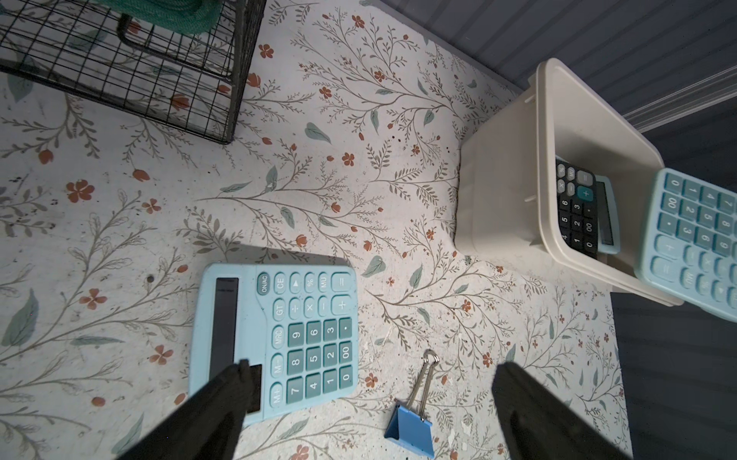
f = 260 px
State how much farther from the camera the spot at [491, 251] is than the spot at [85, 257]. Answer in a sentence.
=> It's 110 mm farther away.
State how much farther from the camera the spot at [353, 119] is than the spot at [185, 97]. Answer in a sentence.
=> It's 82 mm farther away.
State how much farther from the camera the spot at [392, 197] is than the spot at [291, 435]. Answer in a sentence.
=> It's 93 mm farther away.
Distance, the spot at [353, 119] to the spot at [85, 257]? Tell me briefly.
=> ~279 mm
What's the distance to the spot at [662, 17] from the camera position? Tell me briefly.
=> Somewhere near 400 mm.
